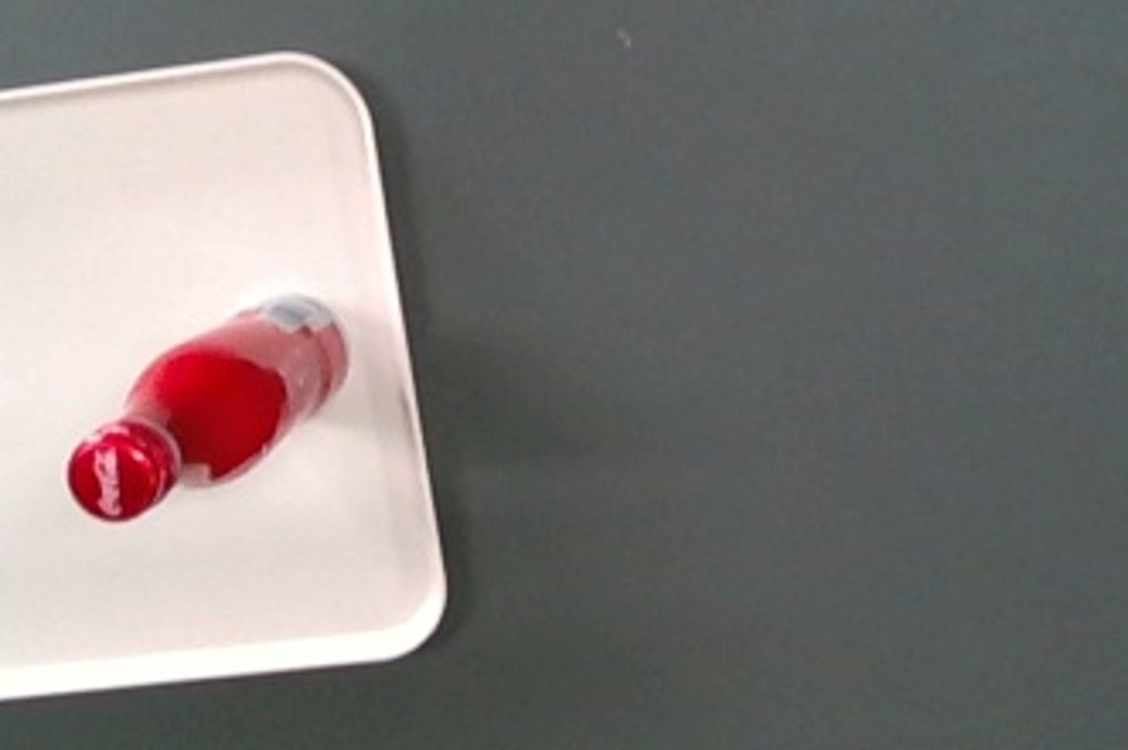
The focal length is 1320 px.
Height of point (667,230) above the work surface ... 0.0 centimeters
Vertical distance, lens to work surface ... 55.9 centimeters
